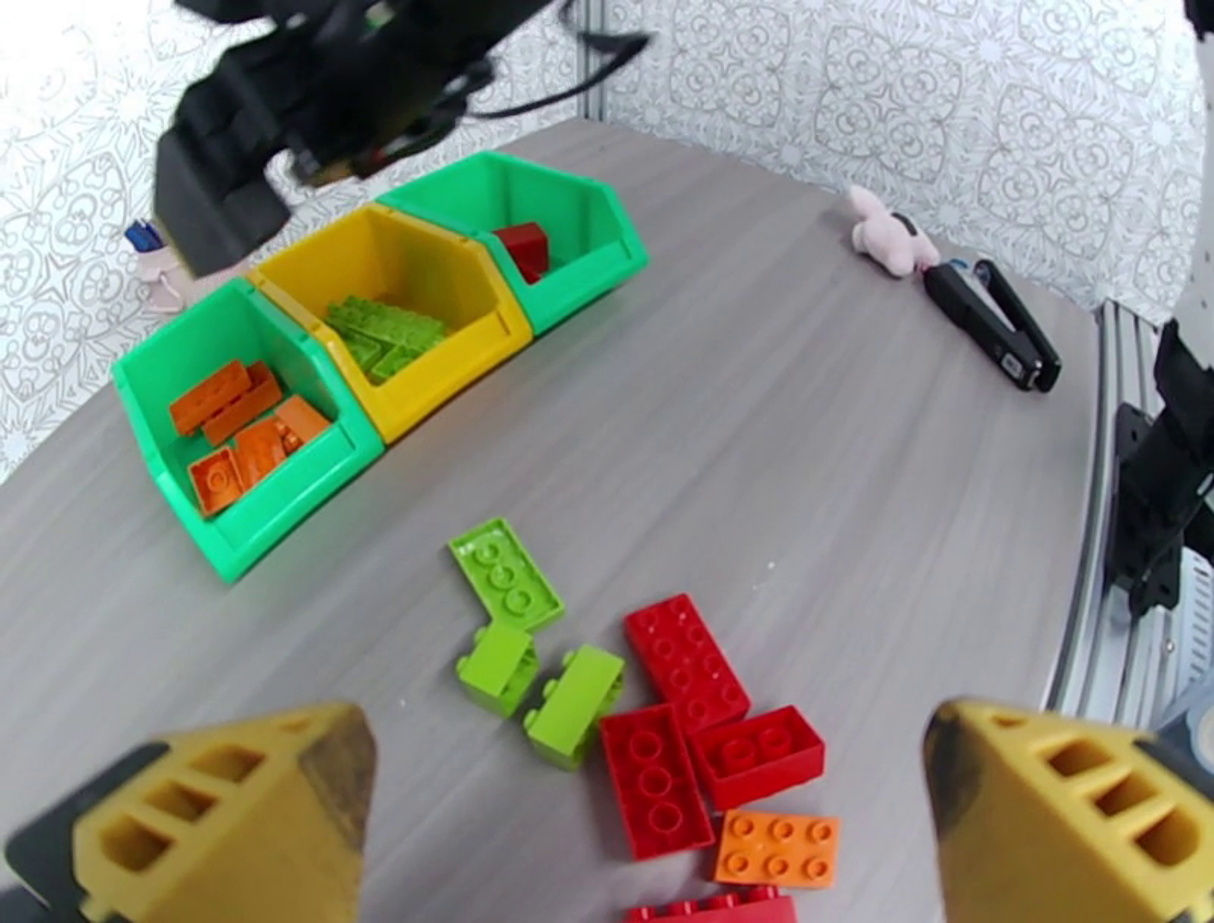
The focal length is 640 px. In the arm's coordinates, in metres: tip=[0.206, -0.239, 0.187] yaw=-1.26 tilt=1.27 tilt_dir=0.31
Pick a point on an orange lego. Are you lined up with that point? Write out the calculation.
Orange lego: pixel (777, 847)
Where the gripper would land if lowered vertically: (628, 869)
Error right in the image ≈ 0.059 m
Error up in the image ≈ 0.004 m
Image right, in the arm's axes = (cos(yaw), sin(yaw)) = (cos(-1.26), sin(-1.26)) = (0.306, -0.952)
Image up, in the arm's axes = (-sin(yaw), cos(yaw)) = (0.952, 0.306)
Move = error right × image right + error up × image up = 0.059 × (0.306, -0.952) + 0.004 × (0.952, 0.306) = (0.022, -0.055) m
New position = tip + move = (0.206, -0.239) + (0.022, -0.055) = (0.228, -0.294) m
Length of the move = √(0.022² + (-0.055)²) = 0.059 m
Lined up (within 0.02 m)? 0.059 ≥ 0.02, so no
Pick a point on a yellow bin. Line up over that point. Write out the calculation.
Yellow bin: pixel (434, 398)
Where the gripper would land if lowered vertically: (628, 869)
Error right in the image ≈ -0.112 m
Error up in the image ≈ 0.234 m
Image right, in the arm's axes = (cos(yaw), sin(yaw)) = (cos(-1.26), sin(-1.26)) = (0.306, -0.952)
Image up, in the arm's axes = (-sin(yaw), cos(yaw)) = (0.952, 0.306)
Move = error right × image right + error up × image up = -0.112 × (0.306, -0.952) + 0.234 × (0.952, 0.306) = (0.188, 0.178) m
New position = tip + move = (0.206, -0.239) + (0.188, 0.178) = (0.394, -0.061) m
Length of the move = √(0.188² + 0.178²) = 0.259 m
Already lined up (within 0.02 m)? 0.259 ≥ 0.02, so no
